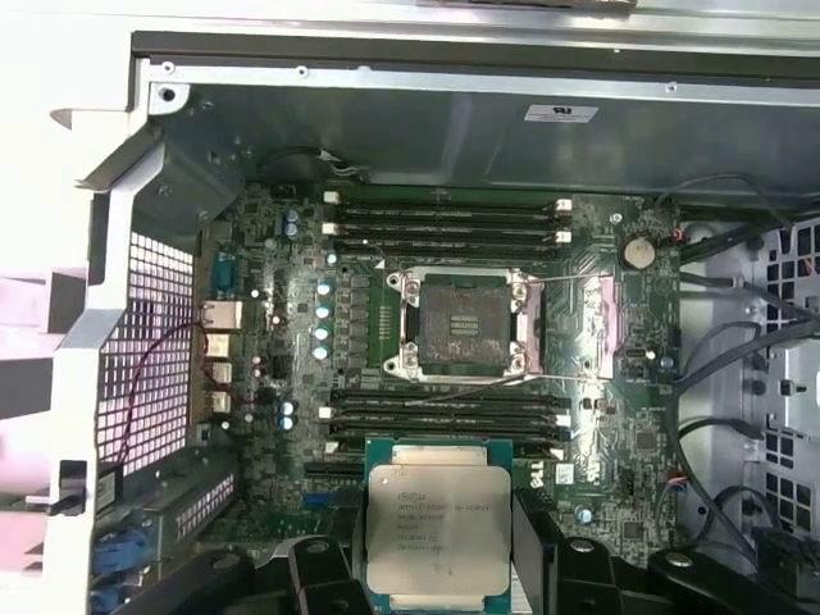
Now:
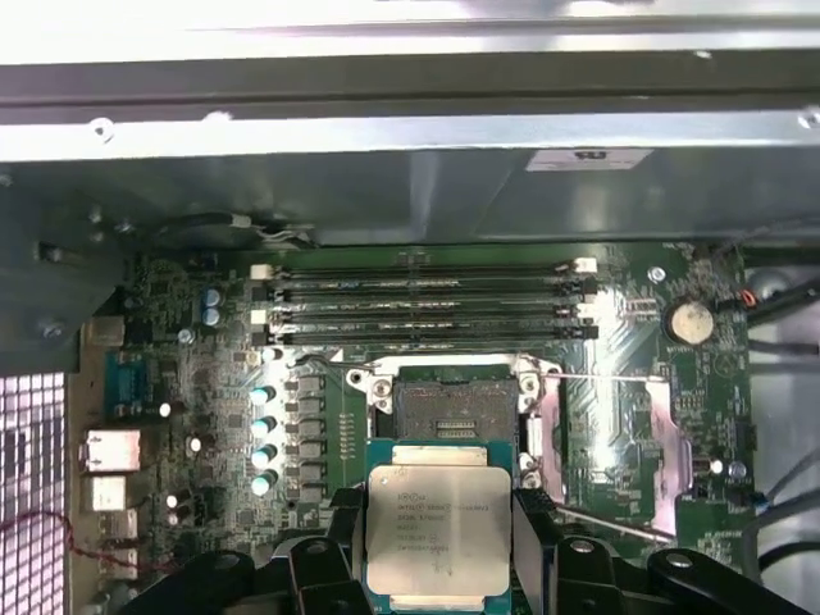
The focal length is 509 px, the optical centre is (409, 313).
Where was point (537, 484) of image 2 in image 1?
[522, 363]
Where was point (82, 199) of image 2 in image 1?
[236, 126]
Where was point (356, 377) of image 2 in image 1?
[394, 280]
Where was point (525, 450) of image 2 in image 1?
[514, 339]
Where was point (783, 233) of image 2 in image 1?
[708, 192]
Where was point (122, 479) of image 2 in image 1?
[226, 336]
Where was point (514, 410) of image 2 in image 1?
[507, 309]
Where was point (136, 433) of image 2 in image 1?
[238, 304]
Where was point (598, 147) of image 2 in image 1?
[560, 98]
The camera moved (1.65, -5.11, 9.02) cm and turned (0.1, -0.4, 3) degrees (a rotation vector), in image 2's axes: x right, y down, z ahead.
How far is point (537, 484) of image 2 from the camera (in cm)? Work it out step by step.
In image 1: (522, 363)
Lens distortion: small
With the camera's turn undone = (522, 363) rotated by (-0.1, 0.4, -3) degrees = (528, 358)
Shift in y = 358 - 484 = -126 px
Pixels from centre = 358 - 313 = 45 px
Depth = (focal length * move down - pixels from centre * move ahead) / shift = (509 * (-5.11) - 45 * 9.02) / (-126) = (-2600.99 - 405.9) / (-126) = -3006.89 / (-126) = 23.9 cm
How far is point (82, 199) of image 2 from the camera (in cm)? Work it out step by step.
In image 1: (236, 126)
Lens distortion: small
With the camera's turn undone = (236, 126) rotated by (-0.1, 0.4, -3) degrees = (231, 137)
Shift in x = 231 - 82 = 149 px
Pixels from centre = 231 - 409 = -178 px
Depth = (focal length * move right - pixels from centre * move ahead) / shift = (509 * 1.65 - (-178) * 9.02) / 149 = (839.85 - (-1605.56)) / 149 = 2445.41 / 149 = 16.4 cm
